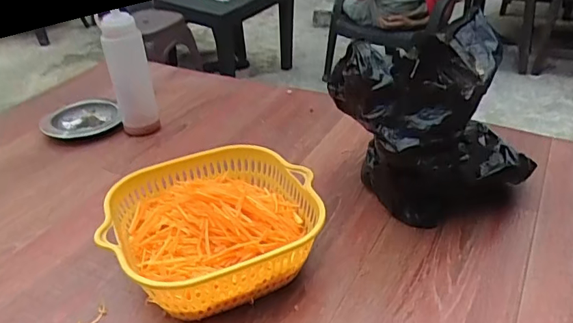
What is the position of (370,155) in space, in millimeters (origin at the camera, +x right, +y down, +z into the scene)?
(81, -6, 479)

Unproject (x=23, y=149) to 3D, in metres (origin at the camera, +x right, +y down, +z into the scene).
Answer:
(-0.351, -0.016, 0.663)

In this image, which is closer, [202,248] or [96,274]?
[202,248]

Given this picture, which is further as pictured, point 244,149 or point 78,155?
point 78,155

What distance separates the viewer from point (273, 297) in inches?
16.31

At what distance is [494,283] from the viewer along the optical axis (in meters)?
0.42

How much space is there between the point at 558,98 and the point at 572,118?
200 mm

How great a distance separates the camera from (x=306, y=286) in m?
0.43

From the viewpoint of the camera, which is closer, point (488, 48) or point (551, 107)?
point (488, 48)

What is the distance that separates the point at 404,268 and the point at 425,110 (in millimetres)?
141

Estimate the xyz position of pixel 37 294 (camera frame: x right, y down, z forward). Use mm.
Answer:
(-221, 118, 442)

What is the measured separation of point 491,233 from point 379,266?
120mm

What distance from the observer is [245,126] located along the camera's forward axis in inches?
27.44

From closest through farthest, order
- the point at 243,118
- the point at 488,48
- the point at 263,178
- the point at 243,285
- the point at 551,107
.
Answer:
the point at 243,285
the point at 488,48
the point at 263,178
the point at 243,118
the point at 551,107

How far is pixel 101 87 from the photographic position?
2.911 ft

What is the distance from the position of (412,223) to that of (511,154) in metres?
0.12

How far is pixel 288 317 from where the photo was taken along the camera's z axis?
1.317ft

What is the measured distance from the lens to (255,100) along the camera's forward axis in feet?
2.50

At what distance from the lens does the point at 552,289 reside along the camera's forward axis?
41.0 cm

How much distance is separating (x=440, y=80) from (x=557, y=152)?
0.18 meters

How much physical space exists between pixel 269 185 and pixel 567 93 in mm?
2261

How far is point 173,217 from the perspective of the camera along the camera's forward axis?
0.44m

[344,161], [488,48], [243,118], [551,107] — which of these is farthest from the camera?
[551,107]
